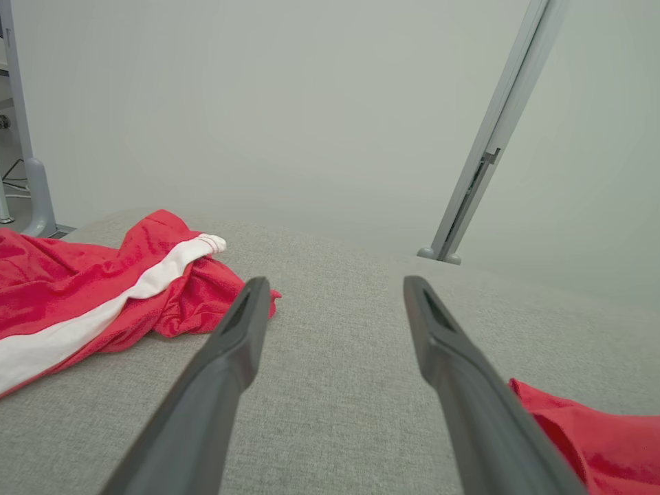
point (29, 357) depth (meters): 0.195
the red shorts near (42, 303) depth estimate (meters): 0.236
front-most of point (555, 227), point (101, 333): point (101, 333)
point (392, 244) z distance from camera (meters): 0.812
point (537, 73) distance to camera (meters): 0.630
